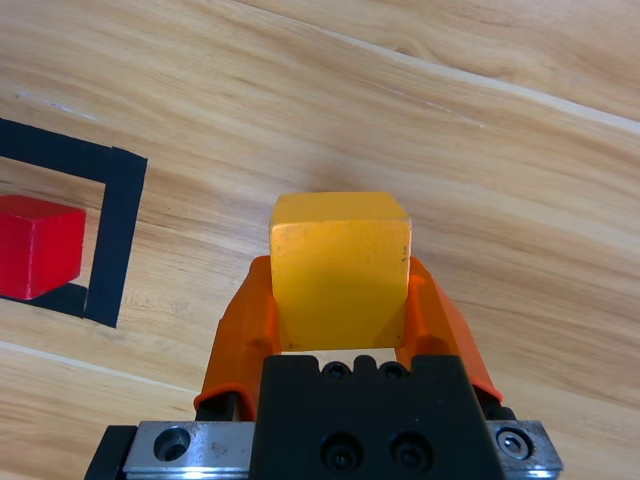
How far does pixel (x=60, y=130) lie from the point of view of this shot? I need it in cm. 20.7 cm
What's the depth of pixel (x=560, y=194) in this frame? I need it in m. 0.212 m
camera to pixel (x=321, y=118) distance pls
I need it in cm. 20.5 cm
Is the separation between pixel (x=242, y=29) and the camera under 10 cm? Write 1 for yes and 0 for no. 0
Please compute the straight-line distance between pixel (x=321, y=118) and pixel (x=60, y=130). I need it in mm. 140 mm
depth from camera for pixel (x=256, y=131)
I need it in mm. 207 mm
